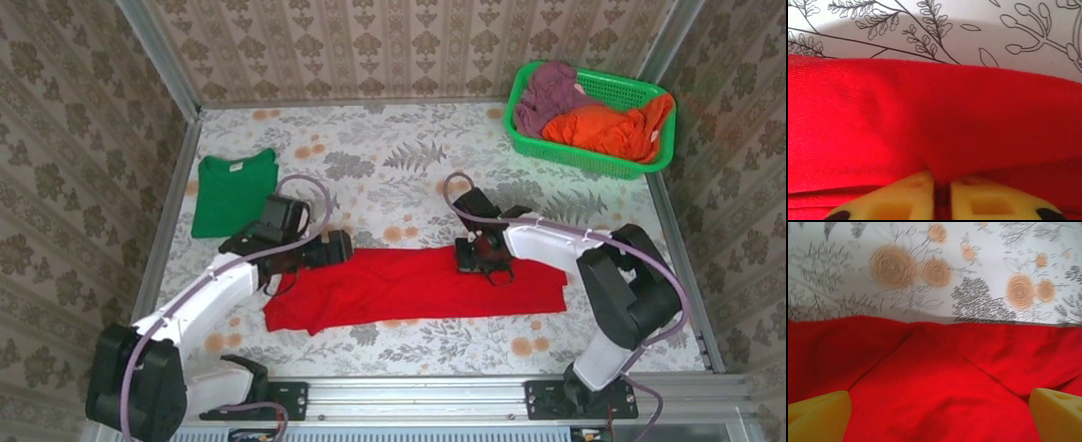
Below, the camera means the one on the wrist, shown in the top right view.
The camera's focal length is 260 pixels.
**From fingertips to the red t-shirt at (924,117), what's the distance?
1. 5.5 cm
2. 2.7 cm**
2. 2.7 cm

